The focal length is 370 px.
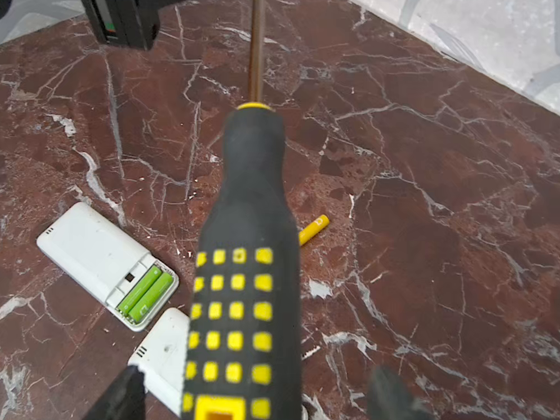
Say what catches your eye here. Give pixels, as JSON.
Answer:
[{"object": "screwdriver", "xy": [239, 294]}]

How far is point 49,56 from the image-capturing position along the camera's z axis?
1.617 feet

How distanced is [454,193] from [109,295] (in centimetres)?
34.3

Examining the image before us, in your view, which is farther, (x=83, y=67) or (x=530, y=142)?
(x=83, y=67)

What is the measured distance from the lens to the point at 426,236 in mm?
374

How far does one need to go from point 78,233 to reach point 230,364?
322mm

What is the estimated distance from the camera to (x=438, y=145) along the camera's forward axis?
0.436m

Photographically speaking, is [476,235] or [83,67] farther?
[83,67]

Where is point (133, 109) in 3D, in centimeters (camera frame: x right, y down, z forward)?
(-18.4, -11.7, 44.5)

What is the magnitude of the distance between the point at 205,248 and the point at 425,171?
1.250 ft

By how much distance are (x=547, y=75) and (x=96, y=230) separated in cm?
55.9

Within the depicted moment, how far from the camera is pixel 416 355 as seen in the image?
1.037 ft

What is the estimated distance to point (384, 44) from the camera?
0.536 metres

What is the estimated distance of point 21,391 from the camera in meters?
0.283

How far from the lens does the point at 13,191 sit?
37.4cm

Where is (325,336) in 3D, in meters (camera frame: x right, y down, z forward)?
(0.034, 0.093, 0.318)

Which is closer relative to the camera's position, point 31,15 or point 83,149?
point 83,149

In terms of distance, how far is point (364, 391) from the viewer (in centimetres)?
30.0
